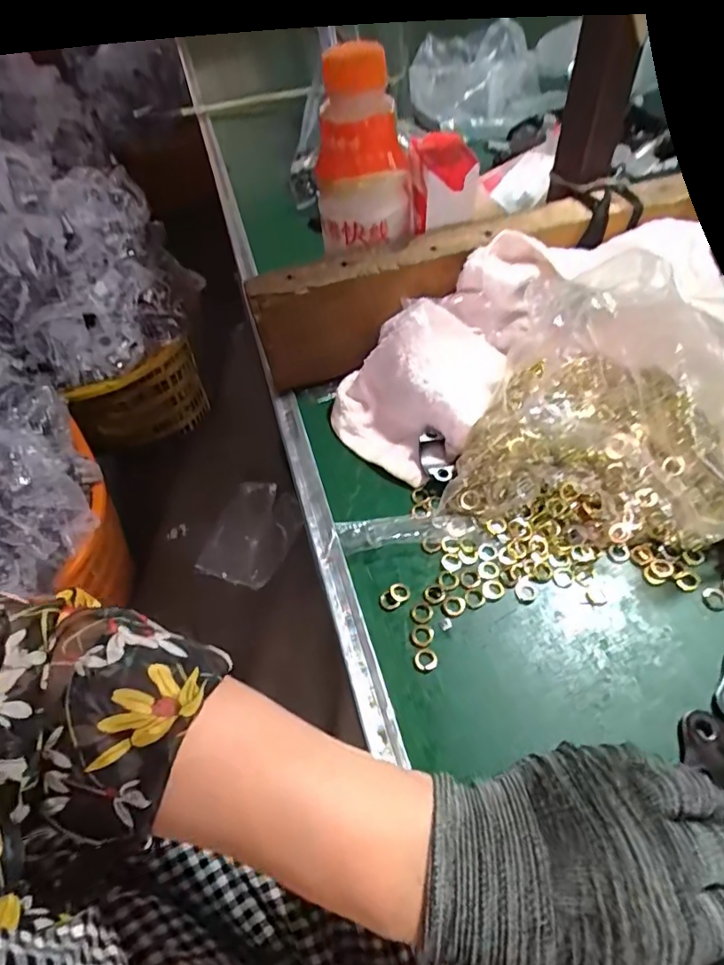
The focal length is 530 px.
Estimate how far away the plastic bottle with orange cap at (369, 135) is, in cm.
35.5
